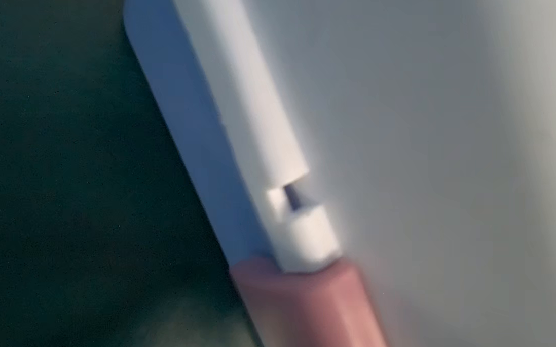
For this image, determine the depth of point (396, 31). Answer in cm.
4.7
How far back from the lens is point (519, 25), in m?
0.040
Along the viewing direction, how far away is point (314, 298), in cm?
6.9
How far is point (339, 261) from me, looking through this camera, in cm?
7.2
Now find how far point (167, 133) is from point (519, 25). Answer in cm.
11.9
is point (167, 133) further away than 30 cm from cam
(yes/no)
no
